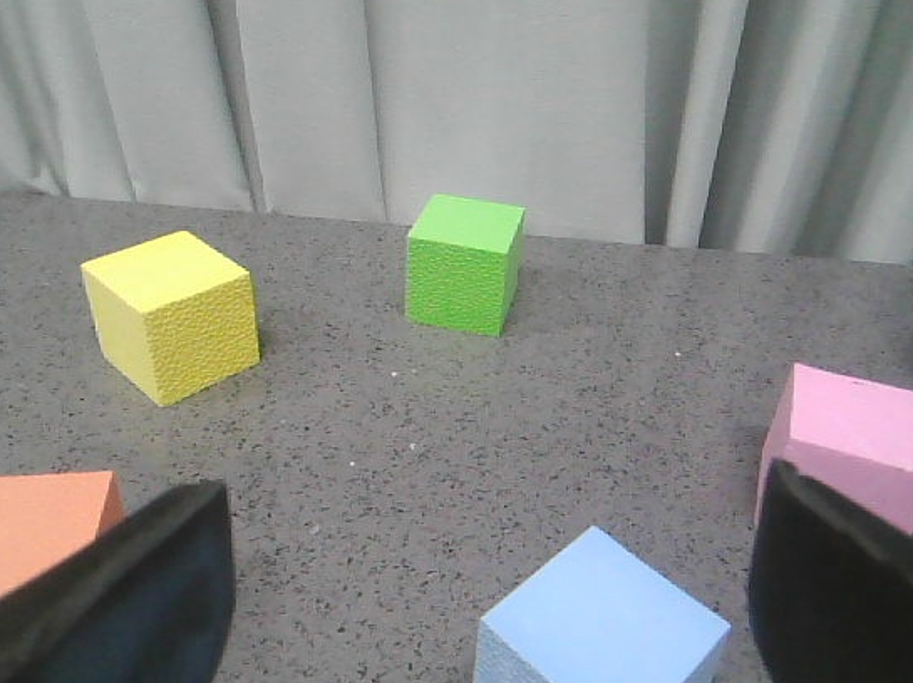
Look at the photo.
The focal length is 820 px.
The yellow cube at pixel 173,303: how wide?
about 0.088m
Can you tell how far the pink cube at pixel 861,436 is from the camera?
about 0.362m
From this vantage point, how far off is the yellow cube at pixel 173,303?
about 0.407m
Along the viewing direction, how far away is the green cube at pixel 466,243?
about 0.475m
